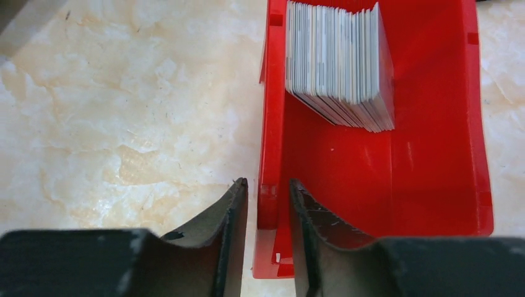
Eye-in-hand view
Question: Quick check: fingertips to the glossy bright red plastic bin at <400, 179>, along the approach axis, how far?
Answer: Roughly 29 millimetres

Question: Left or right: where is the glossy bright red plastic bin at <400, 179> relative to the jaws?
Answer: Right

